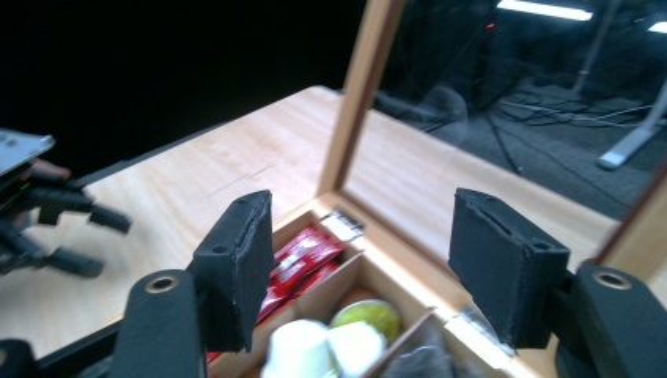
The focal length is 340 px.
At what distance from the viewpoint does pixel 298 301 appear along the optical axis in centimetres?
24.9

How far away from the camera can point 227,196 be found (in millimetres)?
451

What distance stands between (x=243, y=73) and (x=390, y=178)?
1.054 meters

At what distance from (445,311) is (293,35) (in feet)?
4.168

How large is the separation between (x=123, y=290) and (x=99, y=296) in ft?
0.077

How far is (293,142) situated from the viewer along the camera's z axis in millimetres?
534

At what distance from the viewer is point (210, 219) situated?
42.1 centimetres

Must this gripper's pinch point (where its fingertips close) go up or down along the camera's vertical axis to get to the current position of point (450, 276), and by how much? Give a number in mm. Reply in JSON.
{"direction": "down", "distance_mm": 55}

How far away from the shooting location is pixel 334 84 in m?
1.576

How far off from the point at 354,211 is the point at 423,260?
74mm

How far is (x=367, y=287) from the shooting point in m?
0.286

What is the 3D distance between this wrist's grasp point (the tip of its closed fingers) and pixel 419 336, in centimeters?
15.4

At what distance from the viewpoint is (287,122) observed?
581mm

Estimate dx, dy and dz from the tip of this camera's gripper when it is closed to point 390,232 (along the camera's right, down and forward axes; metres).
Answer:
(0.037, 0.028, 0.161)

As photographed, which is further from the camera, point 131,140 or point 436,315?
point 131,140

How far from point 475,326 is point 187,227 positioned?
0.332 m

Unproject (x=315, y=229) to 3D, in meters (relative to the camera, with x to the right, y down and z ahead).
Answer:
(-0.016, 0.037, 0.318)

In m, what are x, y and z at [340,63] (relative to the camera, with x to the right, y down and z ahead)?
(0.035, -0.565, 1.545)

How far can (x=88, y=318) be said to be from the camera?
1.086 feet

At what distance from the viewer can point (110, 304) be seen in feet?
1.119

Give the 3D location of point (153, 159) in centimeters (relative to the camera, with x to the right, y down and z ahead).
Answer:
(-27.7, -4.5, 52.6)

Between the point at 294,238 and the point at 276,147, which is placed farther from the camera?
the point at 276,147

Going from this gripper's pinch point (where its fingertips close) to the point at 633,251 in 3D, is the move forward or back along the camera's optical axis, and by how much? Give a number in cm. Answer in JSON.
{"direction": "forward", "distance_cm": 5.3}

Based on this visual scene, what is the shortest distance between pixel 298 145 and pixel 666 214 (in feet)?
1.414

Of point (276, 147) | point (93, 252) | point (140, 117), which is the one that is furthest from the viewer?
point (140, 117)

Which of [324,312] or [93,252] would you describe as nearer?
[324,312]

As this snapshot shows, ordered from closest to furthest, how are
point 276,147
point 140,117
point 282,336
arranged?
point 282,336, point 276,147, point 140,117
